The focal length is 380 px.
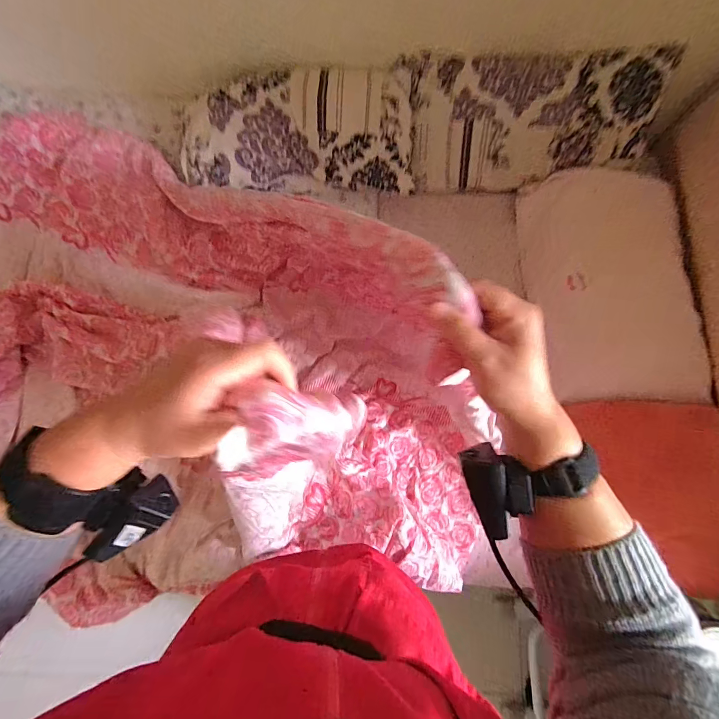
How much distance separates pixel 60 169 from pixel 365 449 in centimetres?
96.3

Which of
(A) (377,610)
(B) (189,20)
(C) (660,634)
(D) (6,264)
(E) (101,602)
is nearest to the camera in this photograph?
(C) (660,634)

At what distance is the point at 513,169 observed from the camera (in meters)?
0.989

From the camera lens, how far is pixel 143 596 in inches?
32.15

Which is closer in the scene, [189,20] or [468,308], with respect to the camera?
[468,308]

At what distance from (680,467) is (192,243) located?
1.248 meters

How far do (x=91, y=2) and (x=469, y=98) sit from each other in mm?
1208

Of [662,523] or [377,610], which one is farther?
[662,523]

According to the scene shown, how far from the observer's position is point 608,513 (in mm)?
283

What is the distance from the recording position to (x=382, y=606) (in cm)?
38.2

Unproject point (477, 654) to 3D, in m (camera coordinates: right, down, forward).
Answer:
(0.226, 0.566, 0.737)

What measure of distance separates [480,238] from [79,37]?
4.503ft

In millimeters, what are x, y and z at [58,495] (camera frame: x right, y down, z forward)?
(-186, 84, 238)

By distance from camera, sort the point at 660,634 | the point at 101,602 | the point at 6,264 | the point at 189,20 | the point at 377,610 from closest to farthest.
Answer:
the point at 660,634 → the point at 377,610 → the point at 101,602 → the point at 6,264 → the point at 189,20

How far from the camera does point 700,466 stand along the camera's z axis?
2.698 ft

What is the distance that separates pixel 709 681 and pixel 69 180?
1278 millimetres

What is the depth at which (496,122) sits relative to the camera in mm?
927

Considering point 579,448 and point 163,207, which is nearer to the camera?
point 579,448

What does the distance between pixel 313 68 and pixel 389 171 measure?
0.287 meters

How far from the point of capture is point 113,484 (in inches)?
10.17

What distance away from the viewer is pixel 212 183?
93.1 centimetres

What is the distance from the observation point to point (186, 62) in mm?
1411

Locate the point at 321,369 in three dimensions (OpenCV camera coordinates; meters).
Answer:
(-0.089, 0.024, 0.909)
